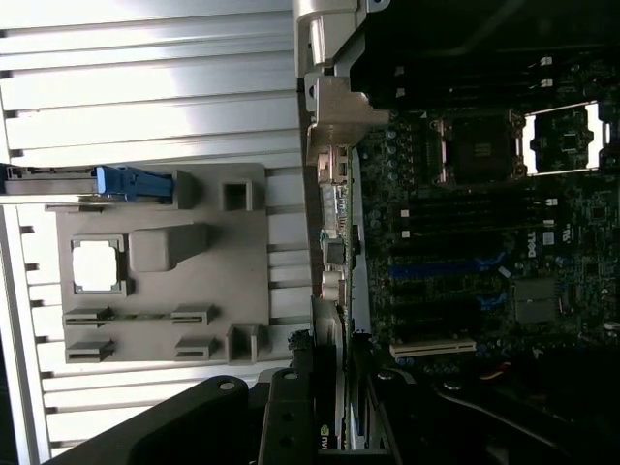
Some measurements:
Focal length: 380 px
[INFO] distance the grey holder tray at (165, 290) to the motherboard at (484, 224) (centimetres): 33.9
[INFO] the surface at (432, 214)–the surface at (225, 284) distance (centimetres): 22.6
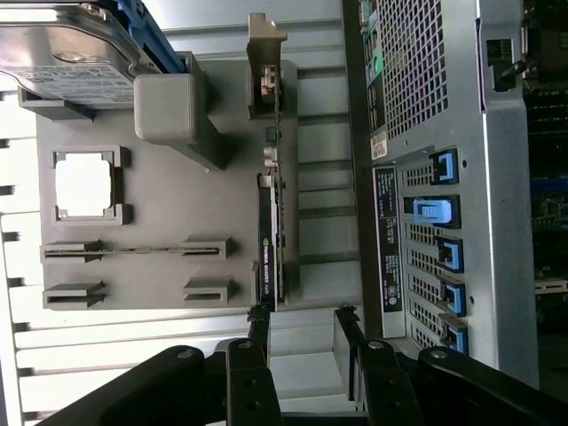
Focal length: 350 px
[INFO] distance the grey holder at (207, 252) to the gpu at (269, 240) (centimetres): 7.3
[INFO] the surface at (385, 161)–the surface at (253, 186) distance (centimetres): 10.9
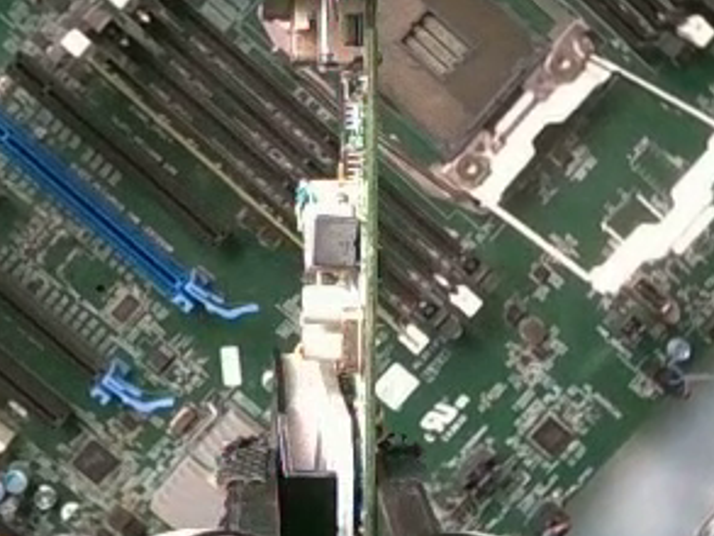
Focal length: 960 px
[INFO] distance the surface at (493, 64) to the CPU socket at (515, 79) (centimetres): 0.9
[INFO] the surface at (434, 483)–the surface at (230, 196) distance (centimetres): 12.3
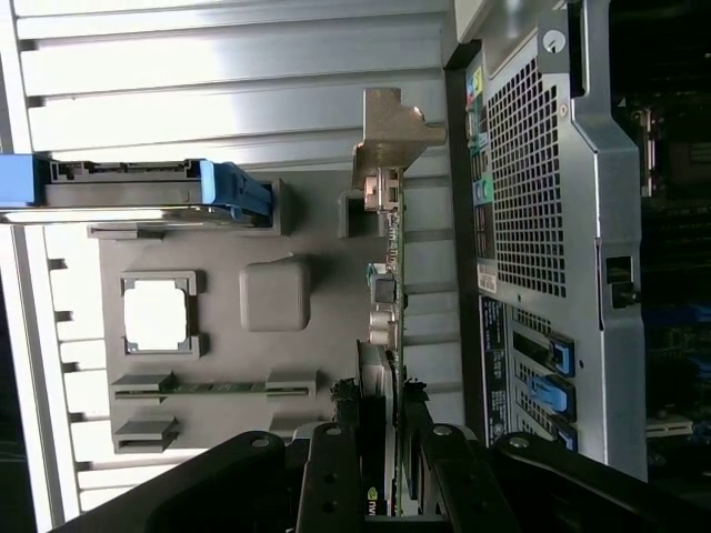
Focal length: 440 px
[INFO] distance the silver bracket at (392, 131) to the surface at (430, 272) (centimetres): 22.0
[INFO] the surface at (109, 249)–the surface at (178, 317) distance (centimetres): 7.5
